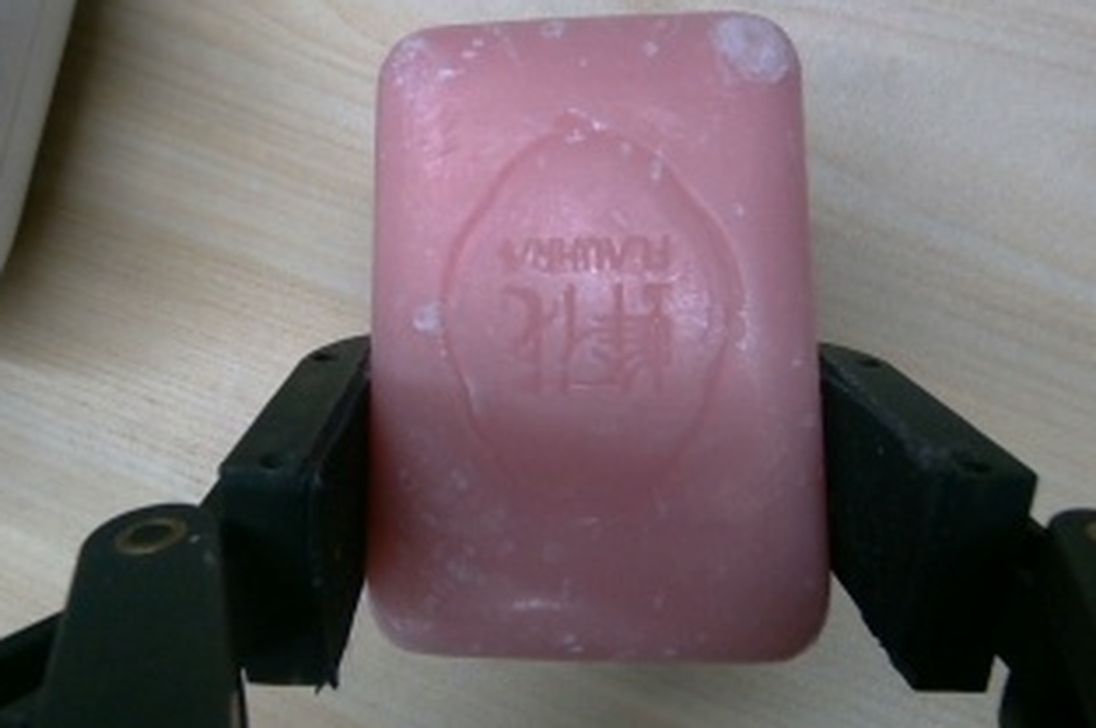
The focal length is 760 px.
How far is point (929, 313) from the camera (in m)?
0.133
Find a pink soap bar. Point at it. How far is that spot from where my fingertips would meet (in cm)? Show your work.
Where the fingertips would meet: at (580, 390), depth: about 11.2 cm
Pink soap bar: at (597, 523), depth: about 7.6 cm
Ahead = object depth - fingertip depth = 7.6 - 11.2 = -3.6 cm
Right of the fingertips: about -0.1 cm
Down from the fingertips: about 1.1 cm
Distance = sqrt(ahead^2 + right^2 + down^2) = sqrt((-3.6)^2 + (-0.1)^2 + 1.1^2) = 3.8 cm
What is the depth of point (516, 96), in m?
0.078
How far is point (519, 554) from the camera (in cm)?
7.7
